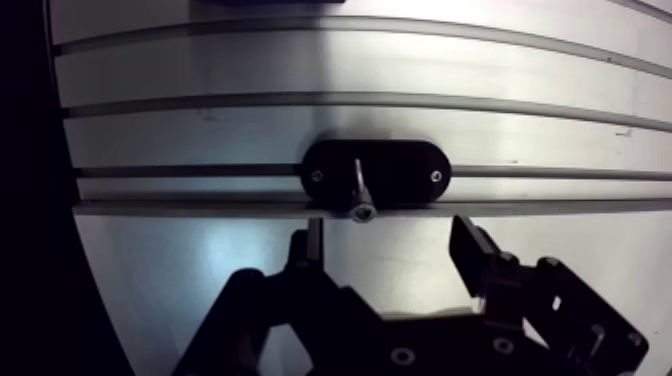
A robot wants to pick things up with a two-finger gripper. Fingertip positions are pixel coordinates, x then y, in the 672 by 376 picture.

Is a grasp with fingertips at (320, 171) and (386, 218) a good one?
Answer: Yes

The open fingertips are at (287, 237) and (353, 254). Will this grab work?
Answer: No

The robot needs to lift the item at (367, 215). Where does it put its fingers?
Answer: [[329, 191], [385, 193]]

